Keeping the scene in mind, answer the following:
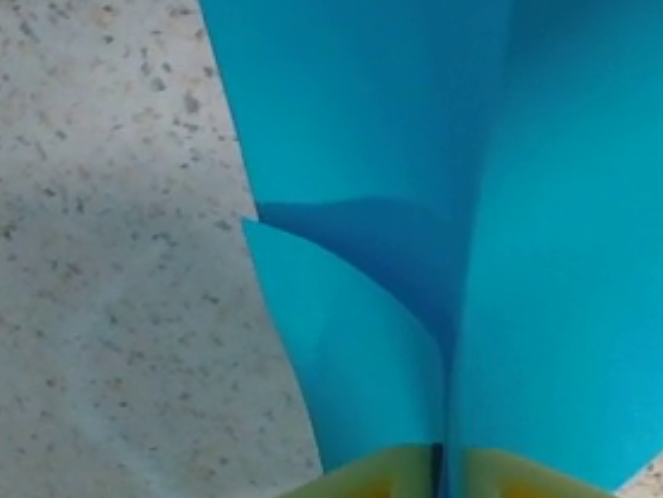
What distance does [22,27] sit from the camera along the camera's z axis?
0.17 meters

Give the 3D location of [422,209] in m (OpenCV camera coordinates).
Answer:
(0.014, -0.006, 0.142)

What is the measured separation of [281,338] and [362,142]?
6.2 centimetres

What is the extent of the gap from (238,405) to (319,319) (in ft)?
0.16

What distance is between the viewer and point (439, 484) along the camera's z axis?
8.2 cm

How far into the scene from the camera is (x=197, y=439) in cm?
23.6

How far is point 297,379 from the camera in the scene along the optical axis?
196 millimetres

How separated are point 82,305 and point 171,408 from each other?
32 mm

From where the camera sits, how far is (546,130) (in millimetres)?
118

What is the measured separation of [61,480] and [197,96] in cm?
17.3

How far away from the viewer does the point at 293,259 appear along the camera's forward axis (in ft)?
0.56

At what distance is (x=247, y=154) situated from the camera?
0.16m

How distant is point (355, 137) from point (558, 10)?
4.3cm

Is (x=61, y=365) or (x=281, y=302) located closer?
(x=281, y=302)

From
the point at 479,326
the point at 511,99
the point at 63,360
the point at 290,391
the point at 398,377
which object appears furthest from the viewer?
the point at 63,360

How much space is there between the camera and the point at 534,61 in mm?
113

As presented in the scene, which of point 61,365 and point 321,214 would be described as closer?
point 321,214

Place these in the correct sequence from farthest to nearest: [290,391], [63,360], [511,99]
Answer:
[63,360] > [290,391] > [511,99]

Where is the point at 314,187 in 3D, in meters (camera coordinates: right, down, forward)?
(-0.003, -0.010, 0.155)

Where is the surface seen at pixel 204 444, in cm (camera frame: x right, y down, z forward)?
(-3.0, 4.6, 23.5)

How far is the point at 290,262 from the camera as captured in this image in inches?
6.79

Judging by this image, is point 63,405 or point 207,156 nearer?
point 207,156

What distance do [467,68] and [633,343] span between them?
0.05 metres
